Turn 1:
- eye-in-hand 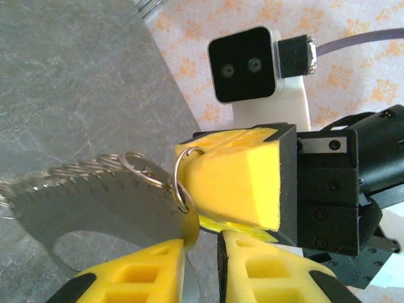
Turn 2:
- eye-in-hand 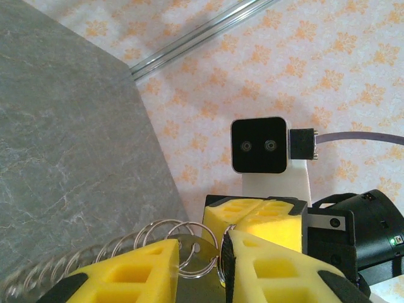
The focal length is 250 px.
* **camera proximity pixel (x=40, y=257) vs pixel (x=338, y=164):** Pixel (x=40, y=257).
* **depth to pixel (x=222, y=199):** 17.1 cm.
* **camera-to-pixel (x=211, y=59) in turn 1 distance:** 16.3 cm.
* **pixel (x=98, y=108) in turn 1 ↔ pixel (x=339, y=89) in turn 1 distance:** 51.4 cm.
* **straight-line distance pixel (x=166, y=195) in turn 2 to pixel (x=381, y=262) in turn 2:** 44.9 cm.
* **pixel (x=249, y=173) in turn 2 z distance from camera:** 19.2 cm.
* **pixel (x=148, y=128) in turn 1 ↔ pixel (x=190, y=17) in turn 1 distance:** 36.8 cm.
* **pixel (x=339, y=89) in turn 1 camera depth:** 56.2 cm.
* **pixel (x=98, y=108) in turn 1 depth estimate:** 37.7 cm.
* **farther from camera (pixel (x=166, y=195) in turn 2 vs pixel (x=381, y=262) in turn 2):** Pixel (x=166, y=195) in turn 2.
